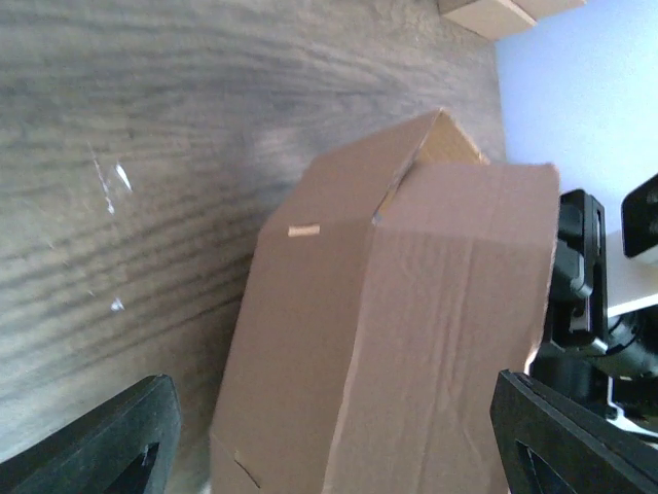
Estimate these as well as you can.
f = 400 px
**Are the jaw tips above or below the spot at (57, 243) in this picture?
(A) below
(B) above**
A

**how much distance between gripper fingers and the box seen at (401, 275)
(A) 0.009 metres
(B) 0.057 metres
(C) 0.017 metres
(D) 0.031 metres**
B

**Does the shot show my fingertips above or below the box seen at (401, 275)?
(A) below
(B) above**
A

